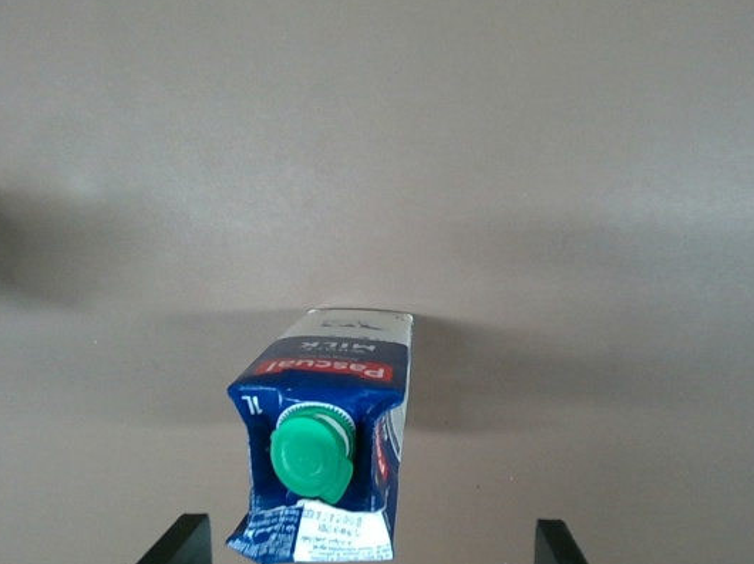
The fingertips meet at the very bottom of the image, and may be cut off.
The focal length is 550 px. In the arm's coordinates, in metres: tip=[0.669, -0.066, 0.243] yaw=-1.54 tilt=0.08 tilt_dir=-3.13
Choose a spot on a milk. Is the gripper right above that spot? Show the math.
Milk: pixel (323, 442)
Spot straight below the gripper: (381, 483)
Error right in the image ≈ -0.020 m
Error up in the image ≈ 0.019 m
Image right, in the arm's axes = (cos(yaw), sin(yaw)) = (cos(-1.54), sin(-1.54)) = (0.031, -1.000)
Image up, in the arm's axes = (-sin(yaw), cos(yaw)) = (1.000, 0.031)
Move = error right × image right + error up × image up = -0.020 × (0.031, -1.000) + 0.019 × (1.000, 0.031) = (0.018, 0.021) m
Goal = tip + move = (0.669, -0.066) + (0.018, 0.021) = (0.687, -0.045) m
Length of the move = √(0.018² + 0.021²) = 0.028 m
Lined up (within 0.02 m)? 0.028 ≥ 0.02, so no
